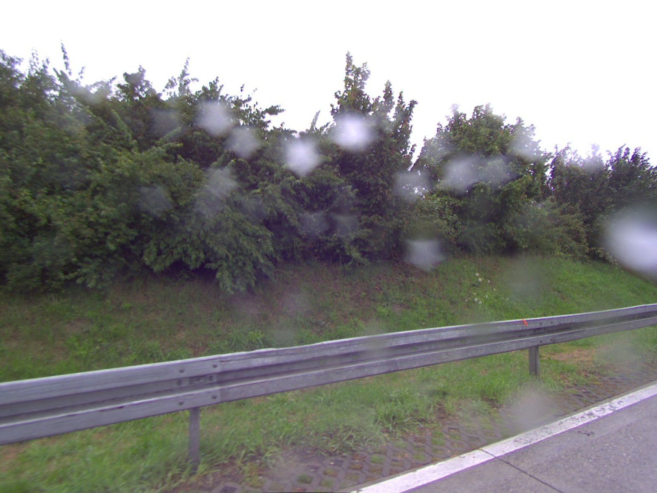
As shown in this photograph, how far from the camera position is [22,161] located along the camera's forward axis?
5529 mm

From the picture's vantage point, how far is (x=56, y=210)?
17.8ft

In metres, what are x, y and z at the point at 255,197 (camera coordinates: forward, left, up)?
(7.09, 1.29, 0.83)

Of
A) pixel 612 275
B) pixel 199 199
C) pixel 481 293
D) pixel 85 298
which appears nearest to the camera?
pixel 85 298

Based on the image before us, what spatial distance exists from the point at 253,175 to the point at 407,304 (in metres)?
3.88

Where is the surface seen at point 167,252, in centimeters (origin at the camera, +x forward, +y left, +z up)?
(665, 270, -9)

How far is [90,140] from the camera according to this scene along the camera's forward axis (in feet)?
21.0

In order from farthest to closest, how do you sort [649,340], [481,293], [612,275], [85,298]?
[612,275] → [481,293] → [649,340] → [85,298]

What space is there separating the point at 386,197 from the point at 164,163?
462cm

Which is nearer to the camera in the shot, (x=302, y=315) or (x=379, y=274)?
(x=302, y=315)

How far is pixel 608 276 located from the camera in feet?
45.9

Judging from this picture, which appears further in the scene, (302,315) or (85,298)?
(302,315)

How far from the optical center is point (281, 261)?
26.8 ft

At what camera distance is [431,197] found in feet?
34.9

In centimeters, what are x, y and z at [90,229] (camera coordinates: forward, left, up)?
(569, 345, 23)

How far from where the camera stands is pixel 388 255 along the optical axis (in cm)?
981

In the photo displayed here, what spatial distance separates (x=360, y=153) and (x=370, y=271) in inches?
96.0

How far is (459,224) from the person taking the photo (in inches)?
451

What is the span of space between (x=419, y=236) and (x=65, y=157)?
8.34m

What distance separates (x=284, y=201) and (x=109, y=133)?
3.05m

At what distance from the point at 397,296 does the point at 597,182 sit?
12817 millimetres

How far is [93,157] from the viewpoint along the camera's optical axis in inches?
229

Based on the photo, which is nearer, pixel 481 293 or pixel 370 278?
pixel 370 278
